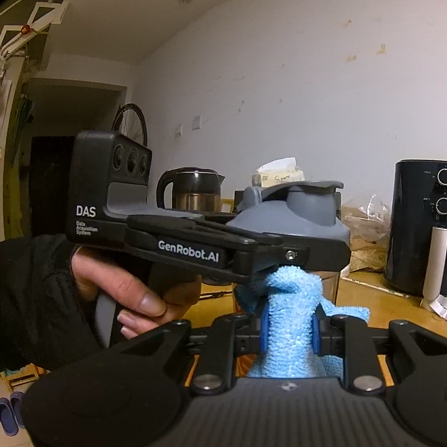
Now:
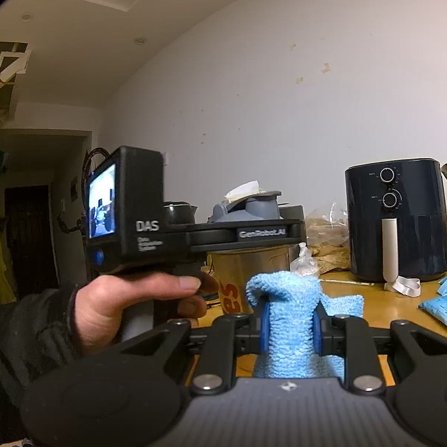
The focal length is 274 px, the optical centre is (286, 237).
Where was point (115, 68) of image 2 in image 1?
[156, 26]
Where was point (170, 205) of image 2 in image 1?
[195, 171]
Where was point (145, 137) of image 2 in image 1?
[181, 98]
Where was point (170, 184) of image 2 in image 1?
[200, 148]
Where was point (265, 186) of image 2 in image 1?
[303, 167]
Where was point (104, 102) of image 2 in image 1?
[143, 59]
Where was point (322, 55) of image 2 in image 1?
[378, 36]
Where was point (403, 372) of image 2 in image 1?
on the gripper
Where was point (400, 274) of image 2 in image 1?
[441, 292]
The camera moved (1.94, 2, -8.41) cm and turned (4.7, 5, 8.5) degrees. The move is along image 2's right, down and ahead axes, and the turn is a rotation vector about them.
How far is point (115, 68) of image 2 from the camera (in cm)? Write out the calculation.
Match in image 1: (156, 26)
Lens distortion: too large to triangulate
Estimated depth ≈ 168.4 cm
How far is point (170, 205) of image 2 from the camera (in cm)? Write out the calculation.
Match in image 1: (195, 171)
Lens distortion: too large to triangulate
Estimated depth ≈ 86.5 cm
